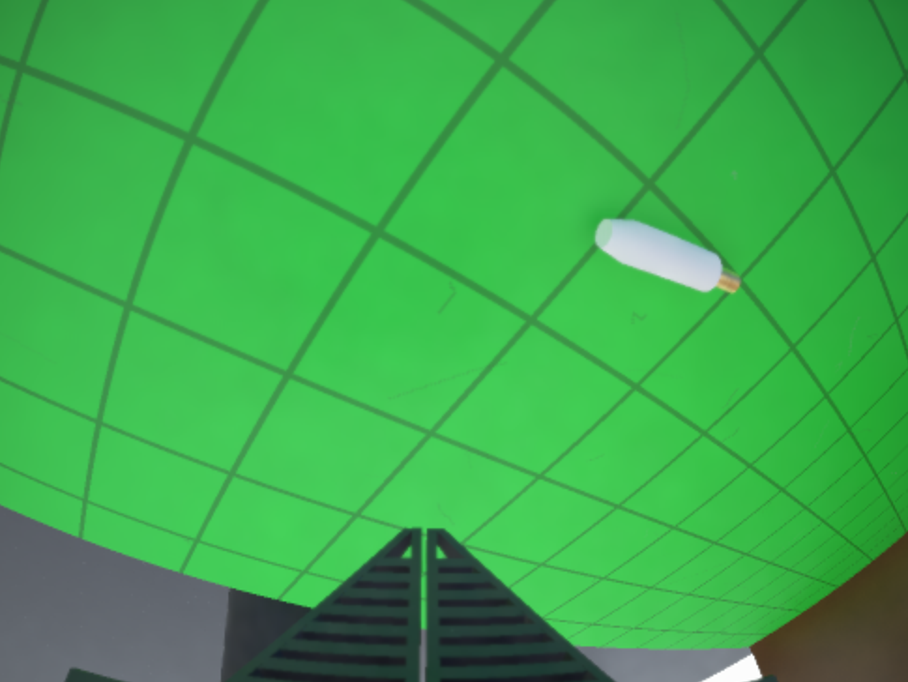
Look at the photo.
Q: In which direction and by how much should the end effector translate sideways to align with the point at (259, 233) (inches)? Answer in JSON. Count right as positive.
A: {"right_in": -1.4}
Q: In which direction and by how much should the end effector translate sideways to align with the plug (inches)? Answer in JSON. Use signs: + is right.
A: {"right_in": 2.1}
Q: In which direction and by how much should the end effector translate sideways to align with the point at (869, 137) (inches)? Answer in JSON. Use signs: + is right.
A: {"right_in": 4.9}
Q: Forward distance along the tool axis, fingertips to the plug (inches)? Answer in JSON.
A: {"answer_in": 1.0}
